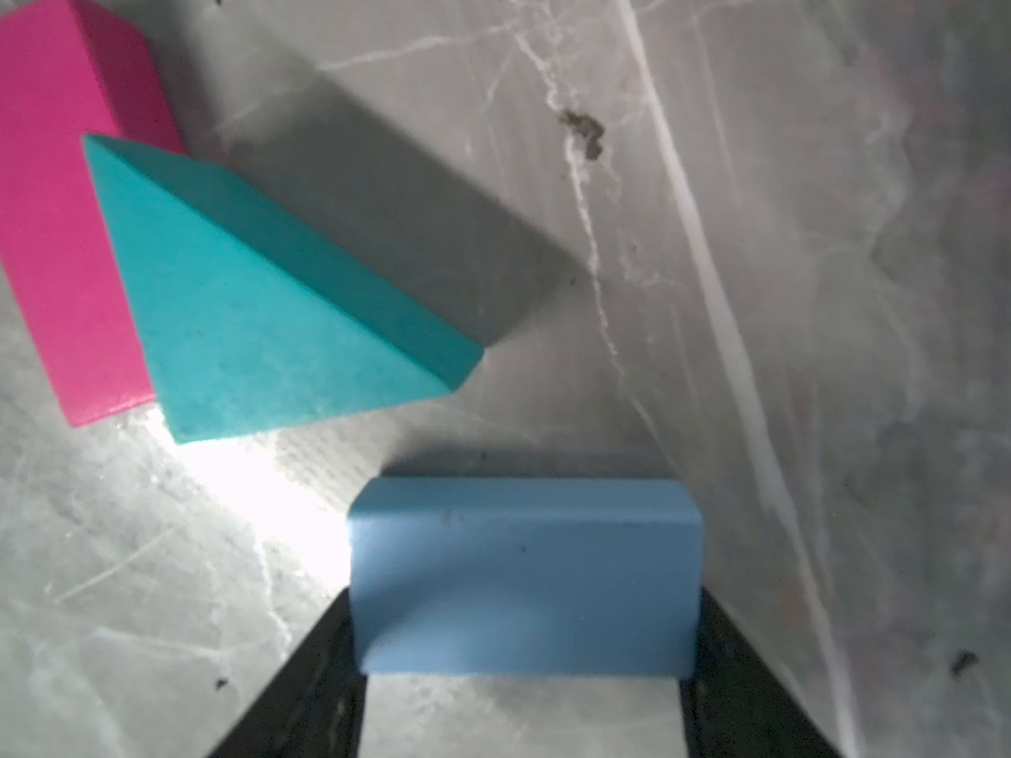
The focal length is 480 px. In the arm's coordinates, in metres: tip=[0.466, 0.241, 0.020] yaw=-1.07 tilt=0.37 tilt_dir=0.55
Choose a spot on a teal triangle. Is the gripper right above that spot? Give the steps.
Teal triangle: pixel (279, 337)
Where the gripper would land: (520, 622)
Offset right in the picture ≈ -0.033 m
Offset up in the picture ≈ 0.054 m
Picture right, in the arm's axes = (cos(yaw), sin(yaw)) = (cos(-1.07), sin(-1.07)) = (0.480, -0.877)
Picture up, in the arm's axes = (-sin(yaw), cos(yaw)) = (0.877, 0.480)
Move = offset right × picture right + offset up × picture up = -0.033 × (0.480, -0.877) + 0.054 × (0.877, 0.480) = (0.032, 0.055) m
New position = tip + move = (0.466, 0.241) + (0.032, 0.055) = (0.498, 0.296) m
Distance to move = √(0.032² + 0.055²) = 0.064 m
Lined up (within 0.02 m)? 0.064 ≥ 0.02, so no
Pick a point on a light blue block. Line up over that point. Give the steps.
Light blue block: pixel (508, 575)
Where the gripper would land: (520, 622)
Offset right in the picture ≈ -0.002 m
Offset up in the picture ≈ 0.017 m
Picture right, in the arm's axes = (cos(yaw), sin(yaw)) = (cos(-1.07), sin(-1.07)) = (0.480, -0.877)
Picture up, in the arm's axes = (-sin(yaw), cos(yaw)) = (0.877, 0.480)
Move = offset right × picture right + offset up × picture up = -0.002 × (0.480, -0.877) + 0.017 × (0.877, 0.480) = (0.014, 0.010) m
New position = tip + move = (0.466, 0.241) + (0.014, 0.010) = (0.480, 0.251) m
Distance to move = √(0.014² + 0.010²) = 0.017 m
Lined up to begin with (within 0.02 m)? 0.017 < 0.02, so yes
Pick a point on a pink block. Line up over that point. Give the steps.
Pink block: pixel (45, 77)
Where the gripper would land: (520, 622)
Offset right in the picture ≈ -0.074 m
Offset up in the picture ≈ 0.090 m
Picture right, in the arm's axes = (cos(yaw), sin(yaw)) = (cos(-1.07), sin(-1.07)) = (0.480, -0.877)
Picture up, in the arm's axes = (-sin(yaw), cos(yaw)) = (0.877, 0.480)
Move = offset right × picture right + offset up × picture up = -0.074 × (0.480, -0.877) + 0.090 × (0.877, 0.480) = (0.043, 0.108) m
New position = tip + move = (0.466, 0.241) + (0.043, 0.108) = (0.509, 0.349) m
Distance to move = √(0.043² + 0.108²) = 0.116 m
Lined up to begin with (within 0.02 m)? 0.116 ≥ 0.02, so no
